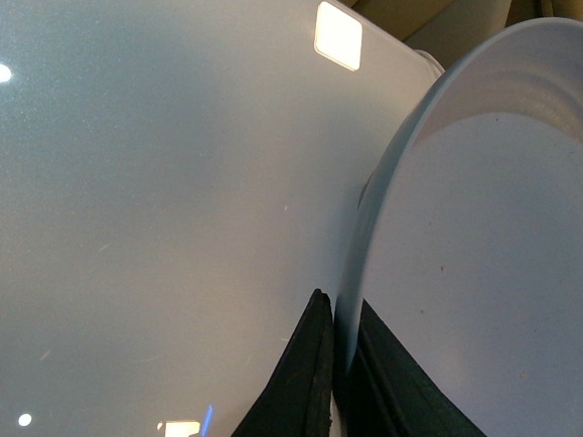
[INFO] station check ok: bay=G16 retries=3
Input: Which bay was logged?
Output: Bay G16.
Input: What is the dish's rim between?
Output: The rim is between the two gripper fingers.
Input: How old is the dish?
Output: I can't tell its age from a photo.
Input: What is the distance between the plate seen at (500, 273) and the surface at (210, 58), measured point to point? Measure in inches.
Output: ~15.9 inches
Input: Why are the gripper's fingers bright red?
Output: They're black, not red.
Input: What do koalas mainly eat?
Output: Koalas mainly eat eucalyptus leaves.
